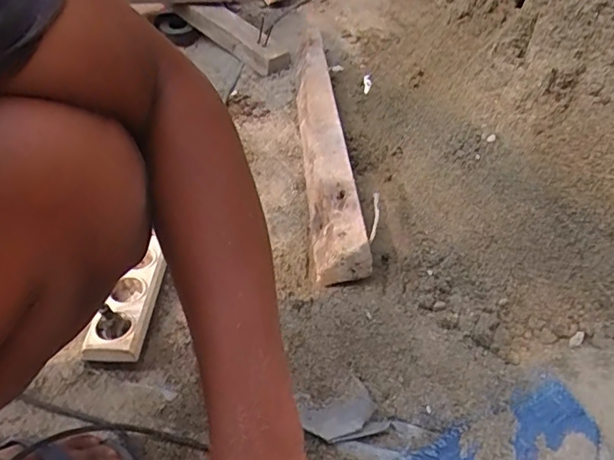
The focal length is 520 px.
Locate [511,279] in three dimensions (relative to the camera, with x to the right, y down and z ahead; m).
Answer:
(0.236, 0.058, 0.599)

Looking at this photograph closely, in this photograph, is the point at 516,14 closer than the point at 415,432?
No

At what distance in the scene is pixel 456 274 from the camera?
2.047 ft

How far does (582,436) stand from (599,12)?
46.2cm

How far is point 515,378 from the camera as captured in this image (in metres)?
0.537

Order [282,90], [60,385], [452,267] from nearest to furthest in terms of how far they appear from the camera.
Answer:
1. [60,385]
2. [452,267]
3. [282,90]

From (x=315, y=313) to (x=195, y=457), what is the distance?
200mm

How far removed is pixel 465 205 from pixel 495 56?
199 mm

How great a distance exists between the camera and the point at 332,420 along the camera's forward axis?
0.506m

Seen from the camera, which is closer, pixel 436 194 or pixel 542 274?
pixel 542 274

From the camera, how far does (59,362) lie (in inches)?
22.92

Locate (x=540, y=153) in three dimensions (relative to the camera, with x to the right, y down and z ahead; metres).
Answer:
(0.268, -0.087, 0.597)

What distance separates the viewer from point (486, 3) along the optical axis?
2.482 ft

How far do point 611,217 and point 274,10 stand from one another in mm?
958

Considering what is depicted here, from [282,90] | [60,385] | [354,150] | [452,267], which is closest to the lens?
[60,385]

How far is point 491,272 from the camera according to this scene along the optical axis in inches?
23.93

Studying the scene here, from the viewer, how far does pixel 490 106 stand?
2.159ft

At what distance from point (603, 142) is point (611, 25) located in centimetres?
13.7

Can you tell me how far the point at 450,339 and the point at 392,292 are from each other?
8.6 centimetres

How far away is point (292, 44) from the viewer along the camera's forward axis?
1114 millimetres

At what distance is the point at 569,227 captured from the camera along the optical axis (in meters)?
0.586

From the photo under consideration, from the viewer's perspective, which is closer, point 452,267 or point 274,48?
point 452,267

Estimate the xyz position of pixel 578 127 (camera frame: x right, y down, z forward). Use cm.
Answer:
(30.7, -11.6, 59.0)
